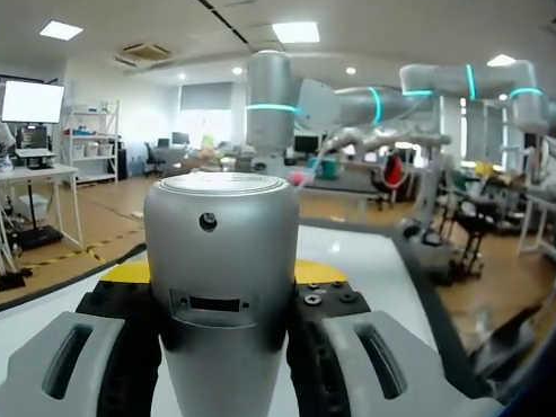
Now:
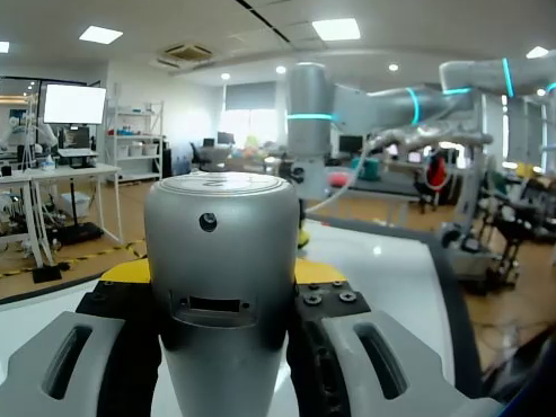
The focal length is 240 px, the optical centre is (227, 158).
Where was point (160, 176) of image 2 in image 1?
[116, 177]
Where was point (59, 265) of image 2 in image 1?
[21, 271]
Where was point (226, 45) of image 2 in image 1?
[184, 45]
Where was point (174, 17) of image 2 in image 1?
[135, 15]
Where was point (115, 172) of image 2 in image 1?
[73, 174]
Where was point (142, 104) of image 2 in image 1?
[98, 103]
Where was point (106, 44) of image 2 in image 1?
[66, 40]
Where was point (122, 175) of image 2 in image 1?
[78, 176]
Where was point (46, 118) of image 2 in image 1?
[4, 117]
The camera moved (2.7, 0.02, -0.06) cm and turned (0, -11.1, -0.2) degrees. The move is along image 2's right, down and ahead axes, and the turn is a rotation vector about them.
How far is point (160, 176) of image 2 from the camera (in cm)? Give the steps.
Match in image 1: (116, 177)
Lens distortion: too large to triangulate
Depth ≈ 515.8 cm
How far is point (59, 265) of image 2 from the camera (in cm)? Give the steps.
Match in image 1: (21, 271)
Lens distortion: too large to triangulate
Depth ≈ 140.4 cm
